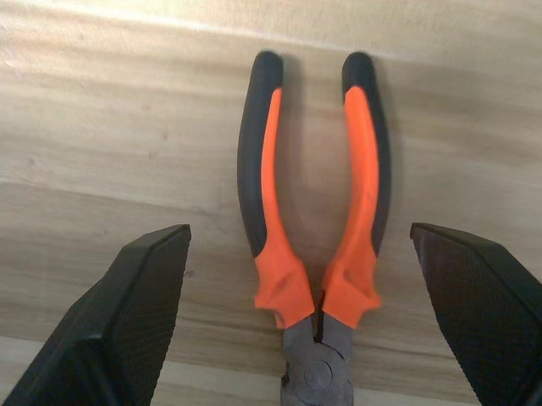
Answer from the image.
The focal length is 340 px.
How much further from the lens than the spot at 159,348 is the spot at 268,38, in m? Number only. 0.057
How far does the camera sit from the spot at 163,121, in m? Number only. 0.129
Please estimate how far the spot at 159,348 lies from the pliers at 362,210. Give it in m. Number only. 0.076
From where this photo was taken, how far away is the pliers at 362,210, in m? Number only. 0.115
Kindly provide the distance between the spot at 163,121 and the spot at 526,85. Give it in m. Number only. 0.148
